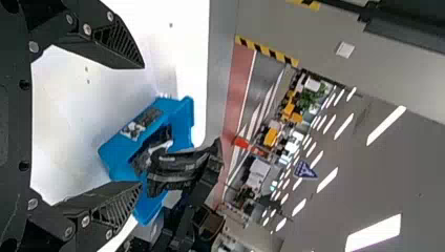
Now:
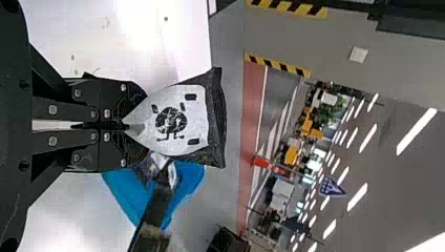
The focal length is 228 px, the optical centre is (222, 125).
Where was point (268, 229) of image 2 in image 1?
[242, 204]
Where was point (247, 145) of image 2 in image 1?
[230, 124]
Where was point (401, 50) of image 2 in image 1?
[384, 50]
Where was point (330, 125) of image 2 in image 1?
[310, 110]
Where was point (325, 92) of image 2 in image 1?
[310, 78]
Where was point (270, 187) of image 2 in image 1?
[248, 166]
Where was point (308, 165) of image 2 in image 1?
[285, 147]
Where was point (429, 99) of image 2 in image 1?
[402, 99]
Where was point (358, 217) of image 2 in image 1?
[325, 199]
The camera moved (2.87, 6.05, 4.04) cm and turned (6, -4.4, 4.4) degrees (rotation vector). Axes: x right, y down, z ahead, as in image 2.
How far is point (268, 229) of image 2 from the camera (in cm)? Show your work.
In image 1: (242, 204)
Lens distortion: small
Without the rotation = (242, 204) rotated by (-6, 4.4, -4.4) degrees = (268, 230)
Parallax in y = 230 - 229 = 1 px, too small to triangulate
Depth ~ 767.1 cm
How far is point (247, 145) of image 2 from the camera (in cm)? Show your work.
In image 1: (230, 124)
Lens distortion: small
Without the rotation = (230, 124) rotated by (-6, 4.4, -4.4) degrees = (249, 147)
Parallax in x = 249 - 247 = 2 px, too small to triangulate
Depth ~ 435.0 cm
